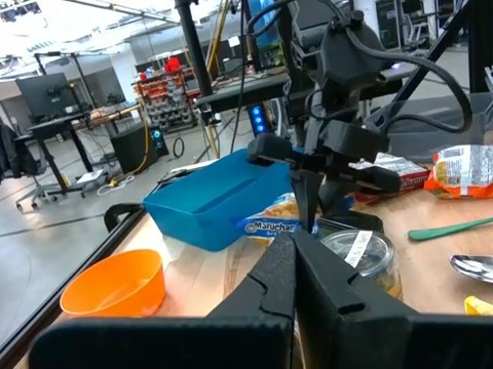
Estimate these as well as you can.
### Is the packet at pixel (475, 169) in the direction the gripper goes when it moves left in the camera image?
no

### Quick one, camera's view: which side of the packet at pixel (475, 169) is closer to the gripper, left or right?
left

